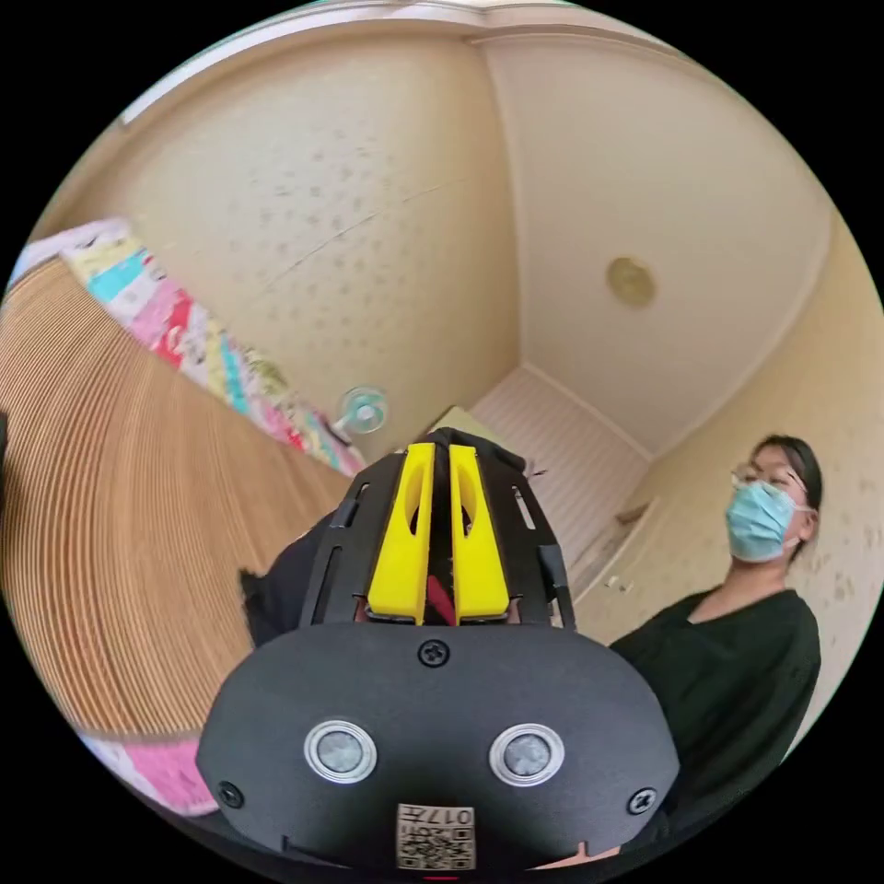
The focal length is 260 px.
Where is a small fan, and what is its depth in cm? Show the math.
Position in the image: (364, 410)
Edge pixels: (356, 434), (370, 387)
Size in pixels = √((370 - 356)² + (434 - 387)²) = 49 px
True size ≈ 36.6 cm
Depth = focal length · true size / size in pixels = 260 · 36.6 / 49 = 194.2 cm
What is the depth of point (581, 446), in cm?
294.0
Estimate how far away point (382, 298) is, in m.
1.64
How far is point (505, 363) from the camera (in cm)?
315.6
